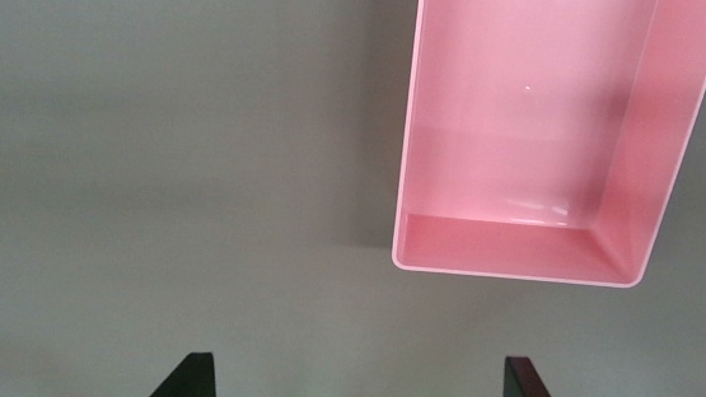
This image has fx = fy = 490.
Q: Move the end effector until it points at the bin at (699,71) — how far in each direction, sideways and vertical?
(a) left: 261 mm; down: 125 mm
(b) right: 261 mm; down: 125 mm
(c) left: 261 mm; up: 125 mm
(d) right: 261 mm; up: 125 mm
A: d
Q: Does the TCP fall short of the bin at (699,71) after 200 mm along its heading?
(a) Yes
(b) No
A: a
